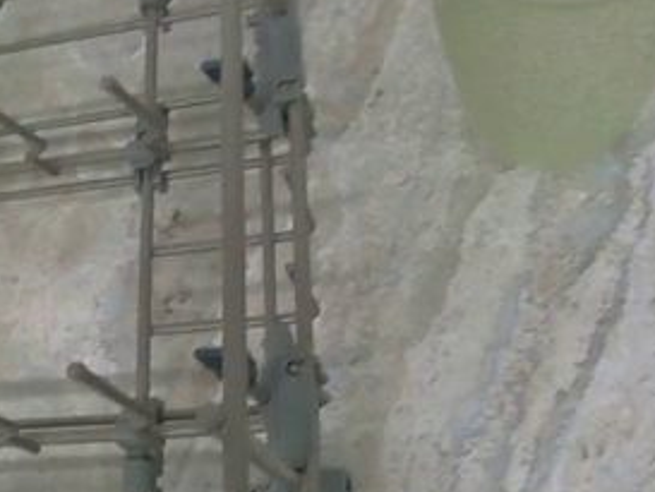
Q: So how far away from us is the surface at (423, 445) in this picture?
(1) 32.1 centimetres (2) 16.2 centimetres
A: 1
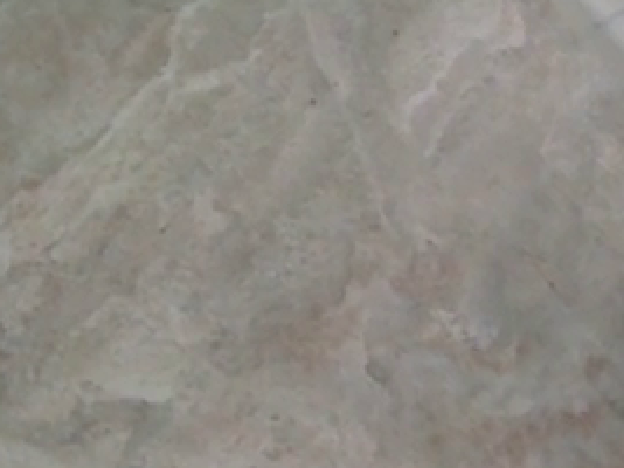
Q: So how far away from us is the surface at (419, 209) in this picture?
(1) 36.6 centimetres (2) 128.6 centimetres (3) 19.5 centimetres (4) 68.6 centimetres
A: 1
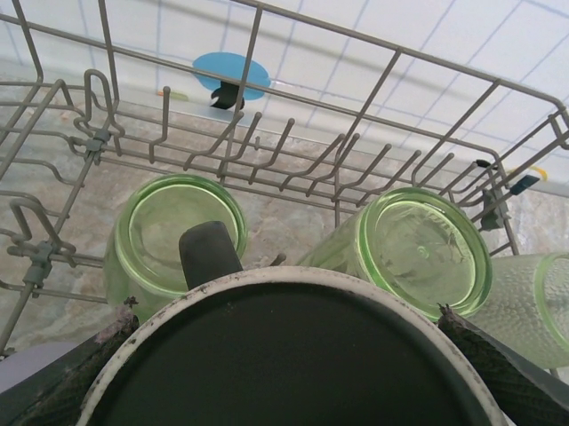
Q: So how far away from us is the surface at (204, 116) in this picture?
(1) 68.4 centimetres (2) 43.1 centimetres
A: 2
